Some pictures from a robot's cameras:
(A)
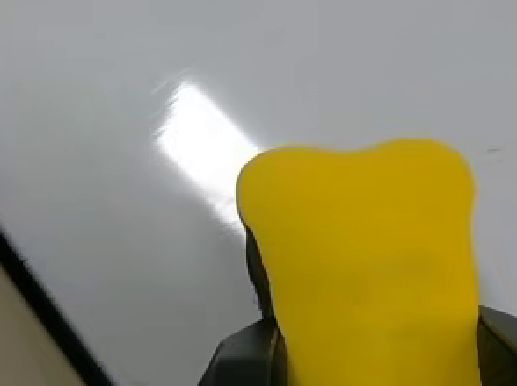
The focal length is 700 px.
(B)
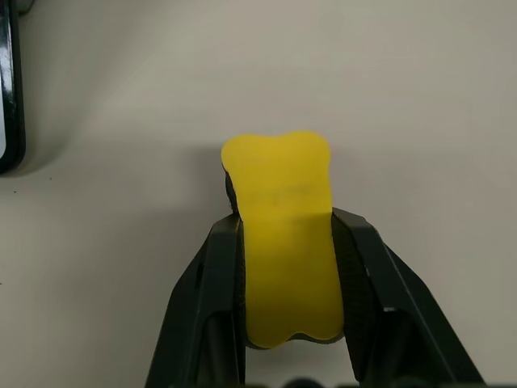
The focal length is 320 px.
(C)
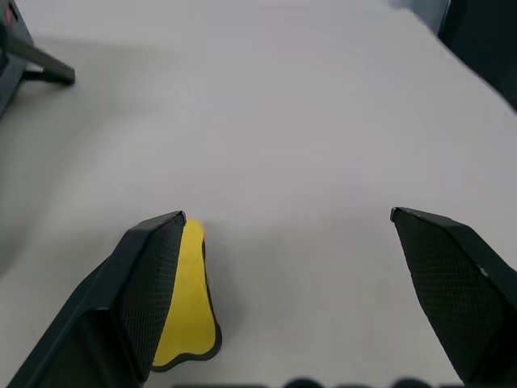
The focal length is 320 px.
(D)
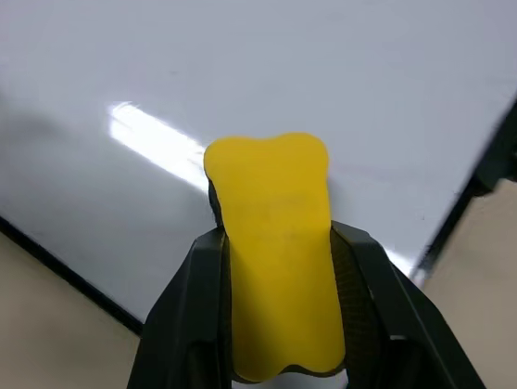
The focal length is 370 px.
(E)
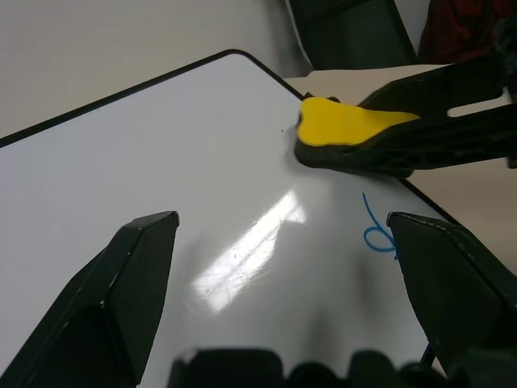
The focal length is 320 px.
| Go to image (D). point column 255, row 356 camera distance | 0.086 m |
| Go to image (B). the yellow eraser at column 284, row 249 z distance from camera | 0.088 m |
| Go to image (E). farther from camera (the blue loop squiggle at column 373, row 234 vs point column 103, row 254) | the blue loop squiggle at column 373, row 234 |
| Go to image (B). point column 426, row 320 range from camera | 0.060 m |
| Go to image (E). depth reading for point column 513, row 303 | 0.058 m |
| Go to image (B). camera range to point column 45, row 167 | 0.112 m |
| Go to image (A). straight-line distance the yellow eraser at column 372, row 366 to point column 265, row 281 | 0.021 m |
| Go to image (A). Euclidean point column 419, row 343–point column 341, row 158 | 0.031 m |
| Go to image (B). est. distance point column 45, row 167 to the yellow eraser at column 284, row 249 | 0.089 m |
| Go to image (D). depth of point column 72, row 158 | 0.133 m |
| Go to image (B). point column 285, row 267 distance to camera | 0.086 m |
